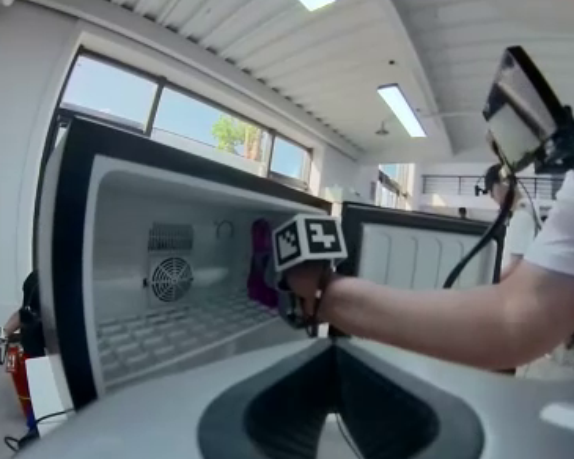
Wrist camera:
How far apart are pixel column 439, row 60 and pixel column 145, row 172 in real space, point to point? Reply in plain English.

Looks like 254.5 centimeters.

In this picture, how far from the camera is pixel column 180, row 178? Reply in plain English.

The depth is 19.3 centimeters.

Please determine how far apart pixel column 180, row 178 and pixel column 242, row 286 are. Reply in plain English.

Roughly 39.2 centimeters.

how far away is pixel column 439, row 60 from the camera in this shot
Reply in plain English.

It's 160.2 centimeters away.

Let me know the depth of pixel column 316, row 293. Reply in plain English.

30.9 centimeters from the camera.

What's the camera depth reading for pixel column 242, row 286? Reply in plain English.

Looks like 54.4 centimeters.

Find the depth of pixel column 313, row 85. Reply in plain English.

Roughly 255.8 centimeters.

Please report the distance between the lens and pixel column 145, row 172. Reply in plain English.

About 16.9 centimeters from the camera.

